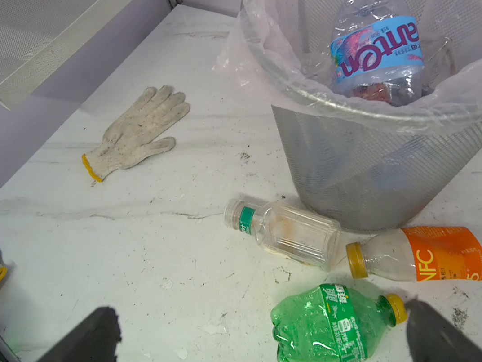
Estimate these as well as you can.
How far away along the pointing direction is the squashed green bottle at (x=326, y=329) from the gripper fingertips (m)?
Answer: 0.152 m
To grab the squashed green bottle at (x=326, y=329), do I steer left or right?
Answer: right
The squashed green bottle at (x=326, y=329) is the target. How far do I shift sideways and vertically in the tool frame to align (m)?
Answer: right by 0.079 m, down by 0.234 m
